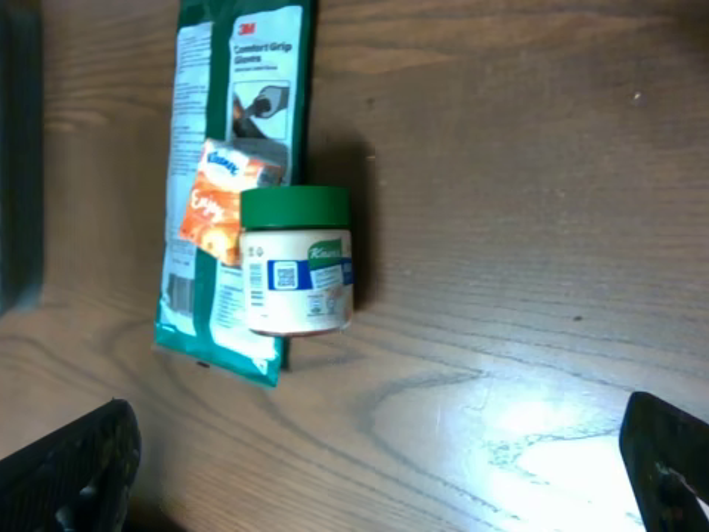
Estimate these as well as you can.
If the goal is to move the gripper toward the package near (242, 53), is the correct sideways direction left or right?
A) right
B) left
=> B) left
Tell me if the fingertips are on the left or right side of the jar as seen in the image.
A) left
B) right
=> B) right
For reaching the package, does the jar go up or down in the picture?
A) up
B) down
=> A) up
